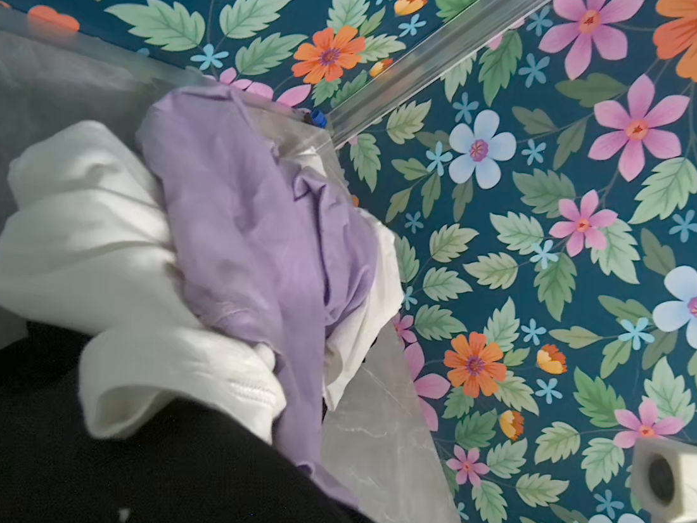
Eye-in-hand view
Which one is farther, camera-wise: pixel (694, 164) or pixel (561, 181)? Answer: pixel (561, 181)
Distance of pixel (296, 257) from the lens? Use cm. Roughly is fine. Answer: 31 centimeters
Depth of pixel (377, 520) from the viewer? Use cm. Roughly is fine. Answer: 41 centimeters
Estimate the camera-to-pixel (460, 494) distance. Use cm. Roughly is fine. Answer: 59 centimeters
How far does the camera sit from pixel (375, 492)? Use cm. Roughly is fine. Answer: 42 centimeters
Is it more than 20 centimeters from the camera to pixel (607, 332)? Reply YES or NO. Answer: YES
